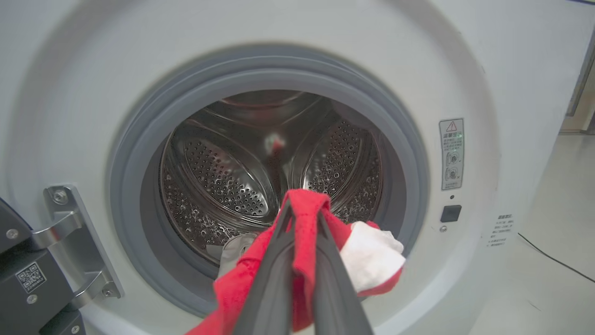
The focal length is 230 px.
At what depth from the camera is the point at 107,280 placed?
0.220m

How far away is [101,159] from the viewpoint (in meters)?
0.179

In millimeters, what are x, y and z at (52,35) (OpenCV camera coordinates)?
(-161, -84, 139)

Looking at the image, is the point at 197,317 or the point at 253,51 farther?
the point at 197,317

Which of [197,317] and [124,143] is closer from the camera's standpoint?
[124,143]

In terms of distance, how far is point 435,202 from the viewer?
0.232m

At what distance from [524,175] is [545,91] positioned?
8.2 cm

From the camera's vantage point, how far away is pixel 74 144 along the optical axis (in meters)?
0.170

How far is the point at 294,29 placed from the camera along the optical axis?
0.517ft

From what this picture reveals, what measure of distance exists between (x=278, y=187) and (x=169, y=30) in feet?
1.293

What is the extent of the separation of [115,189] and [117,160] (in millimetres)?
28

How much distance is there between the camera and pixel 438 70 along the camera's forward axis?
0.591 ft

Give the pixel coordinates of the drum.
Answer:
(219, 171)

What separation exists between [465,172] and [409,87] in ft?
0.354

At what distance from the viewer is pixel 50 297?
0.554ft

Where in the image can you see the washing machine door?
(28, 288)

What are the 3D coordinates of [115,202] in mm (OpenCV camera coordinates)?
(-157, 35, 195)

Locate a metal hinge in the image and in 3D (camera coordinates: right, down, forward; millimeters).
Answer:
(69,223), at (-191, 51, 184)

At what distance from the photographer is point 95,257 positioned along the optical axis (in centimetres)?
20.8

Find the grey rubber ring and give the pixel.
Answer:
(140,139)
